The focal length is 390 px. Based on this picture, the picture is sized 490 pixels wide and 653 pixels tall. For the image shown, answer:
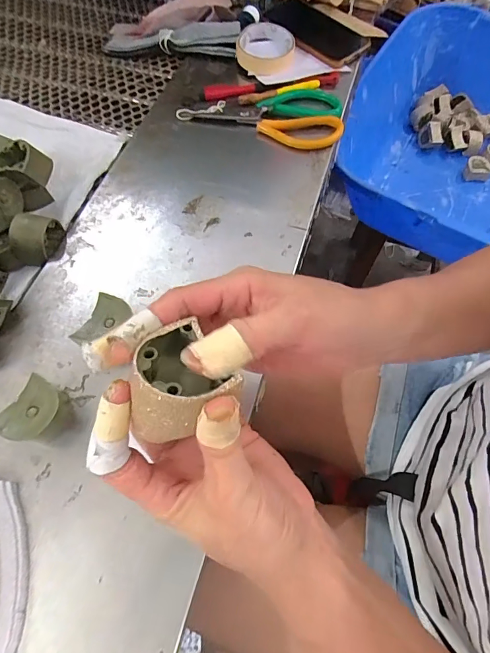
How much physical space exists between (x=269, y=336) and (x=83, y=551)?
0.223m

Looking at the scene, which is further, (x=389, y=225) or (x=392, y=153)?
(x=392, y=153)

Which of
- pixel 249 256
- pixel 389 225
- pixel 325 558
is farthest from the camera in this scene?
pixel 389 225

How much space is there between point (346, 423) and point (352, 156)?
0.490m

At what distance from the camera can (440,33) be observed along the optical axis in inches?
28.89

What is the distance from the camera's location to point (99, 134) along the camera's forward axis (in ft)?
1.581

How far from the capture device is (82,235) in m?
0.407

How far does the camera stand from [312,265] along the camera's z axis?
47.17 inches

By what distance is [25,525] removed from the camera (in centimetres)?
30.1

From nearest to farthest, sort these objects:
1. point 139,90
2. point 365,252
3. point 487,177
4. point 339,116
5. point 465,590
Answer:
point 465,590 → point 339,116 → point 139,90 → point 487,177 → point 365,252

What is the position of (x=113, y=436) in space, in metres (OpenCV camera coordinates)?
(-0.060, 0.050, 0.193)

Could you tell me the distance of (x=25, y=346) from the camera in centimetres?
36.0

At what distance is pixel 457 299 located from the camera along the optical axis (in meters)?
0.256

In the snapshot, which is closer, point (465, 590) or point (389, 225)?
point (465, 590)

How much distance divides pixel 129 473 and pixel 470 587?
0.208m

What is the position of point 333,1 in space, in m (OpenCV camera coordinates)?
(0.137, -0.500, 0.551)

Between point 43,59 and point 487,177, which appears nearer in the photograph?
point 43,59

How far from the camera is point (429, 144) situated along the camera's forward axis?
0.765 metres

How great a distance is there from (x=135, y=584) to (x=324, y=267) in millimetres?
1030

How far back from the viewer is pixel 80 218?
1.373 feet

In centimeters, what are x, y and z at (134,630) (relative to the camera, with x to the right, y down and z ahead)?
(-7.0, 19.6, 27.5)

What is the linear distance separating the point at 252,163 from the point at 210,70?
0.612ft

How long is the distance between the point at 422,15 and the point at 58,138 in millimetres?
723
